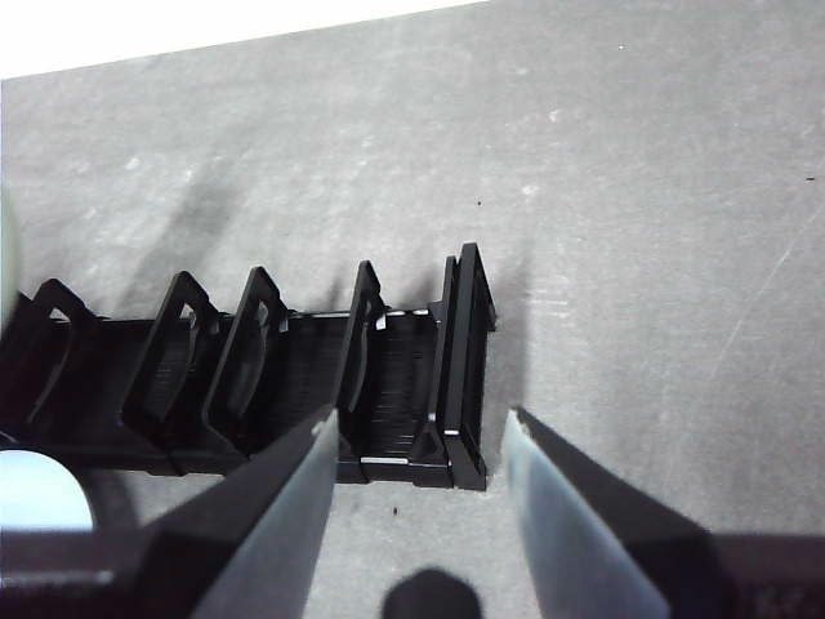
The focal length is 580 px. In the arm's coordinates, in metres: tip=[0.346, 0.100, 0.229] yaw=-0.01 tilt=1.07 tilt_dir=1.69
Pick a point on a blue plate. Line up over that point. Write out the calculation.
Blue plate: at (40, 490)
Where the gripper would land: below the image
Error right in the image ≈ -0.304 m
Error up in the image ≈ 0.092 m
Image right, in the arm's axes = (cos(yaw), sin(yaw)) = (cos(-0.01), sin(-0.01)) = (1.000, -0.010)
Image up, in the arm's axes = (-sin(yaw), cos(yaw)) = (0.010, 1.000)
Move = error right × image right + error up × image up = -0.304 × (1.000, -0.010) + 0.092 × (0.010, 1.000) = (-0.303, 0.095) m
Goal = tip + move = (0.346, 0.100) + (-0.303, 0.095) = (0.043, 0.195) m
Distance to move = √((-0.303)² + 0.095²) = 0.318 m
Lined up before moving (within 0.02 m)? 0.318 ≥ 0.02, so no
